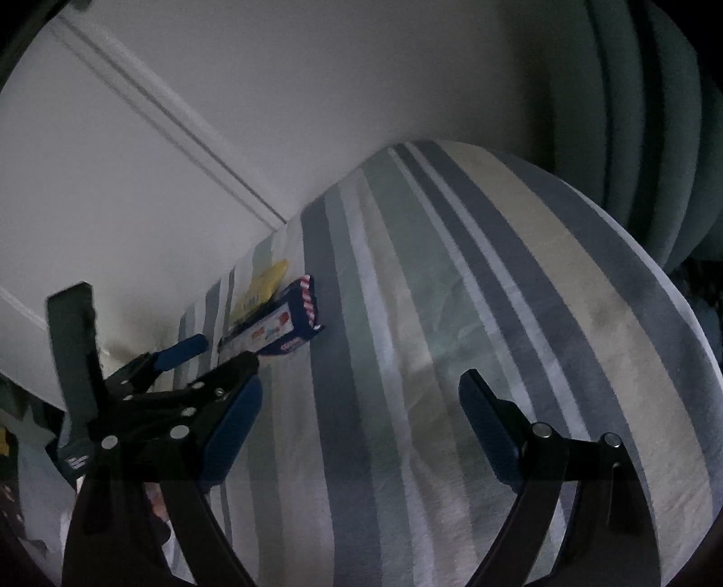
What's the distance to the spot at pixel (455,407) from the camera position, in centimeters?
That's 11.6 cm.
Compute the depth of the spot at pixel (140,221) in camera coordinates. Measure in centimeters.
About 23.4 cm from the camera.
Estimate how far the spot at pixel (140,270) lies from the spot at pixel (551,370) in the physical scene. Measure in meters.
About 0.415 m, straight-line.
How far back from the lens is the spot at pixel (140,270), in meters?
I'd say 0.279 m.
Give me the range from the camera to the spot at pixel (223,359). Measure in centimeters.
That's 22.4 cm.
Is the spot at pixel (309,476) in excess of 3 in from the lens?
Yep
